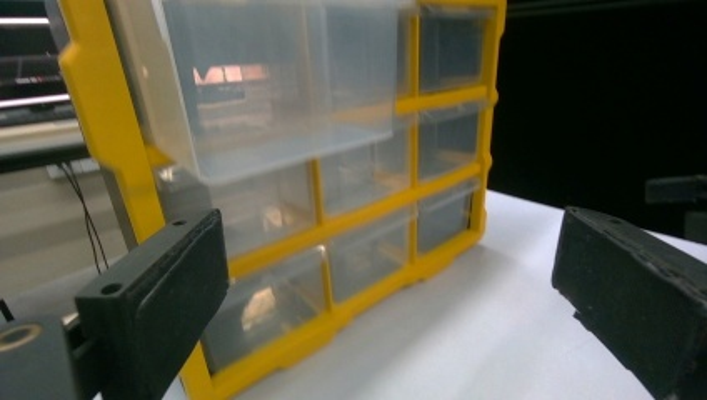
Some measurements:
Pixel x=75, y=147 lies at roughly 88.1 centimeters from the camera.
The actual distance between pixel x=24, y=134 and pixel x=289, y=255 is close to 126.9 centimeters.
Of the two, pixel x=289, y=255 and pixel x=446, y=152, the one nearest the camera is pixel x=289, y=255.
